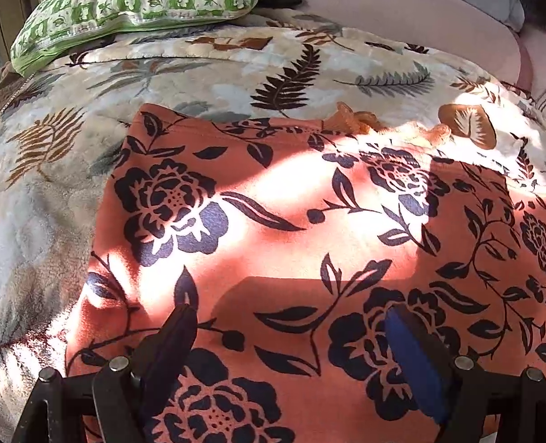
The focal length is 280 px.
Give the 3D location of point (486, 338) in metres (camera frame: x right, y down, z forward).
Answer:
(0.128, 0.070, 0.118)

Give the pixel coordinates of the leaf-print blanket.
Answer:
[20, 239]

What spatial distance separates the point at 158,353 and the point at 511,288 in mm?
218

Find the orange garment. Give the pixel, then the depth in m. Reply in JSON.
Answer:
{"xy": [335, 239], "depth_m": 0.158}

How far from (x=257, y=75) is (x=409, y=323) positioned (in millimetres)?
332

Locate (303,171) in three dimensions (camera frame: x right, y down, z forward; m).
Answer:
(0.020, -0.034, 0.184)

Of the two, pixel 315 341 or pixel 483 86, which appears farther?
pixel 483 86

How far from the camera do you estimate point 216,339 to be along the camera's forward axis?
122 mm

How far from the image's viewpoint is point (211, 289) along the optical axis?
136 millimetres

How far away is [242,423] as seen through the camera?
0.324ft

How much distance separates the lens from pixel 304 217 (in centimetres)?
16.4

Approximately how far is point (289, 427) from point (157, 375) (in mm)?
69

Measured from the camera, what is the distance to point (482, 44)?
0.42 meters

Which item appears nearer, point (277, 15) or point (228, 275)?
point (228, 275)

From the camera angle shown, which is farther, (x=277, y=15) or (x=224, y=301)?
(x=277, y=15)

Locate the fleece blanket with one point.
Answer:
(20,216)

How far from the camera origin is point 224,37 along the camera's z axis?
39.2 cm

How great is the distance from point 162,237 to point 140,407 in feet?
0.35

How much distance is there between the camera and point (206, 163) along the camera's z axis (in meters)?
0.18

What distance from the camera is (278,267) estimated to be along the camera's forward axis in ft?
0.48

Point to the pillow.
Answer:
(142, 1)
